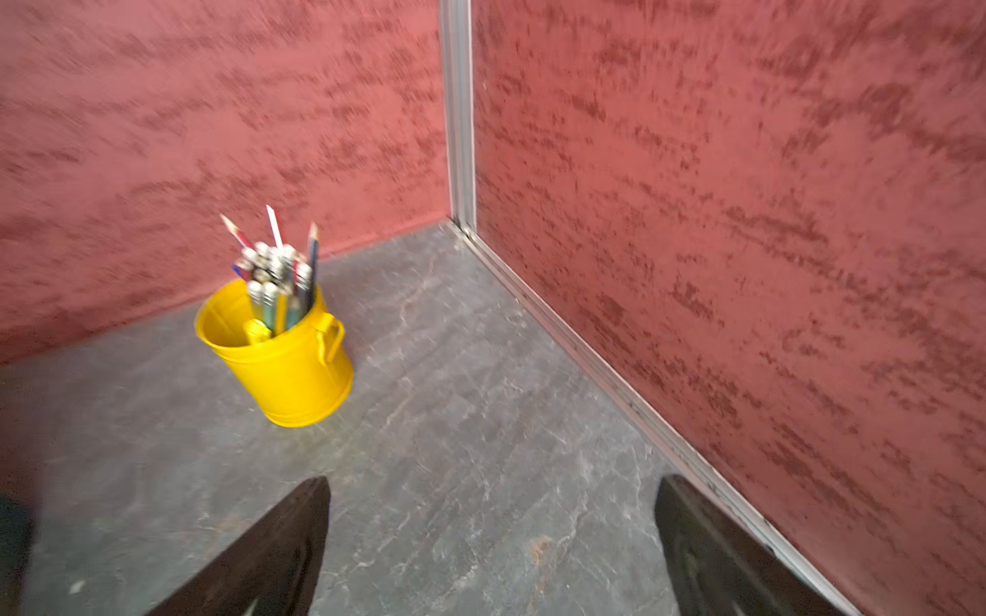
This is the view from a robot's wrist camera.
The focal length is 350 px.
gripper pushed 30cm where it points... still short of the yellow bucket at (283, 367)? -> Nope
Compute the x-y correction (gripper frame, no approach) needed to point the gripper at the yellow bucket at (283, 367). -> Aligning the claw with the yellow bucket at (283, 367) in the gripper frame takes 17.4cm left and 8.8cm down.
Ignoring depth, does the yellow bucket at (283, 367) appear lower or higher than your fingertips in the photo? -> The yellow bucket at (283, 367) is higher in the photo.
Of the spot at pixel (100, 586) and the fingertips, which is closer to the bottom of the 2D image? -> The spot at pixel (100, 586) is closer to the bottom edge than the fingertips.
